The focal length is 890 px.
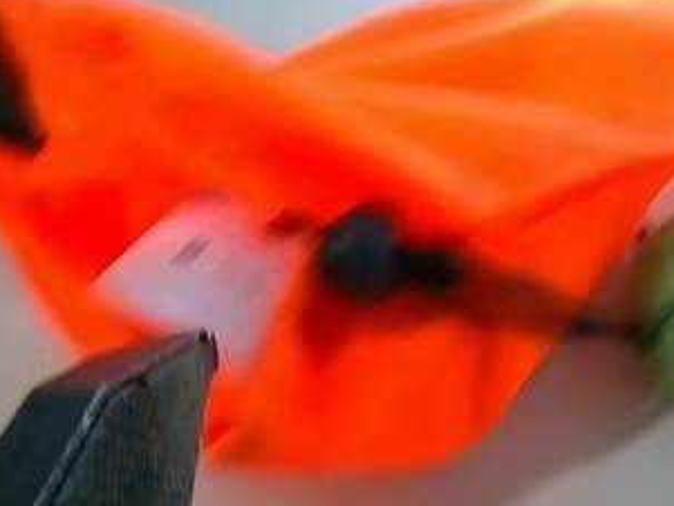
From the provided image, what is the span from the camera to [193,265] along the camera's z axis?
16.5 centimetres

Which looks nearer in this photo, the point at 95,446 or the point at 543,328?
the point at 95,446

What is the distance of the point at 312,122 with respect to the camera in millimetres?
159

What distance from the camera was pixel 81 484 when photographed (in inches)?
2.70

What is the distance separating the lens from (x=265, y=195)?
0.167 metres

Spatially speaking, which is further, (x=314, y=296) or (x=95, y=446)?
(x=314, y=296)

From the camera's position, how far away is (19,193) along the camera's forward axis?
0.192m

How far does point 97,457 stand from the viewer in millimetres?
71

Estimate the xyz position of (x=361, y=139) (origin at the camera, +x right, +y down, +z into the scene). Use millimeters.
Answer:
(5, -20, 158)

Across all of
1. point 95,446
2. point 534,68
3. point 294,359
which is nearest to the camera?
point 95,446

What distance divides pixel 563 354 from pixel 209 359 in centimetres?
10.2

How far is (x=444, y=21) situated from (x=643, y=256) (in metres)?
0.078

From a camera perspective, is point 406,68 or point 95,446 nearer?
point 95,446

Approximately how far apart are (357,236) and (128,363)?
0.238 ft

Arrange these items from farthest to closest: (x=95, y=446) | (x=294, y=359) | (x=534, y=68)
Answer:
1. (x=534, y=68)
2. (x=294, y=359)
3. (x=95, y=446)

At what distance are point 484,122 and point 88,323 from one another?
85 millimetres

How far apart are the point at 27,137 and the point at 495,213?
0.098 meters

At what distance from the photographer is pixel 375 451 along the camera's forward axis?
5.90 inches

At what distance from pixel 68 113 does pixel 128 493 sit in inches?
4.84

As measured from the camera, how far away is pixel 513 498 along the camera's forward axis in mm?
159

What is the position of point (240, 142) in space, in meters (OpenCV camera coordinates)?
(-0.017, -0.020, 0.166)

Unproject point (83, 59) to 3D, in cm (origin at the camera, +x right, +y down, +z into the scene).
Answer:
(-4.8, -3.7, 17.9)

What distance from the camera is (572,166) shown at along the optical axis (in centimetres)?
16.7
